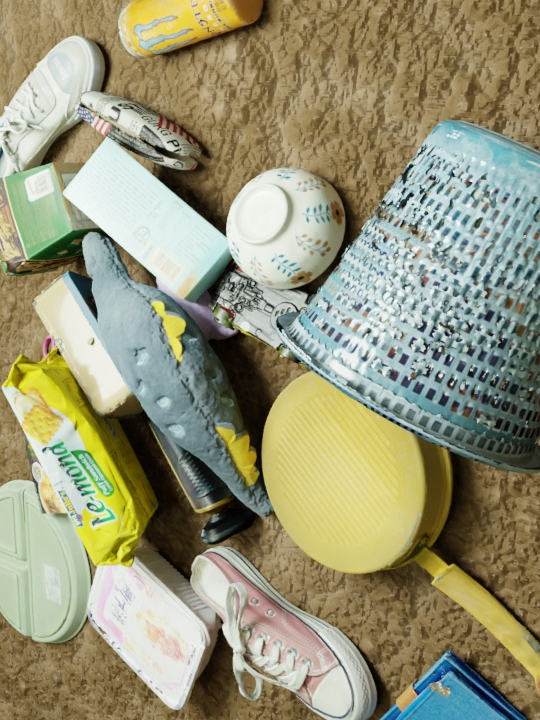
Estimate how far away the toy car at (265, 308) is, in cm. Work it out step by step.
Opposite edges: (232, 267), (298, 362)
Physical size: about 11.2 cm
Size in pixels = sqrt((298 - 232)^2 + (362 - 267)^2) = 116 px
Focal length: about 920 px
Distance from the camera = focal length * physical size / size in pixels = 920 * 11.2 / 116 = 88.8 cm
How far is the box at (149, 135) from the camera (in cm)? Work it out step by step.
Opposite edges: (80, 96), (205, 158)
Physical size: about 14.6 cm
Size in pixels = sqrt((205 - 80)^2 + (158 - 96)^2) = 140 px
Distance from the camera = focal length * physical size / size in pixels = 920 * 14.6 / 140 = 95.9 cm
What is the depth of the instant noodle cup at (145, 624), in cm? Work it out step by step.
Opposite edges: (98, 566), (199, 676)
Physical size: about 17.2 cm
Size in pixels = sqrt((199 - 98)^2 + (676 - 566)^2) = 149 px
Distance from the camera = focal length * physical size / size in pixels = 920 * 17.2 / 149 = 106.2 cm
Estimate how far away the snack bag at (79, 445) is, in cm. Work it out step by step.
Opposite edges: (20, 355), (130, 563)
Physical size: about 26.1 cm
Size in pixels = sqrt((130 - 20)^2 + (563 - 355)^2) = 235 px
Distance from the camera = focal length * physical size / size in pixels = 920 * 26.1 / 235 = 102.2 cm
